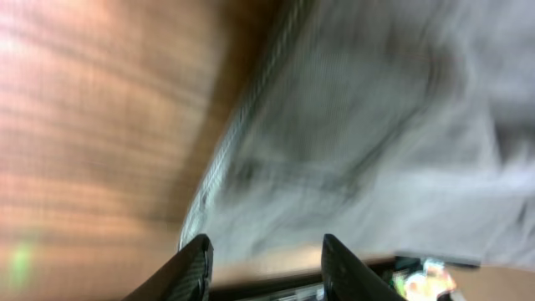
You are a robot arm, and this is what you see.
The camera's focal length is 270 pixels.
### how far do I still have to push forward to be even with the grey fabric at (383, 160)
Reply in plain English.
The grey fabric at (383, 160) is 6.0 centimetres ahead.

### How much should the hand move in the plane at right angles to the fingers to point right at the grey fabric at (383, 160)? Reply in plain English.
I'd say 6.4 centimetres to the right and 0.3 centimetres up.

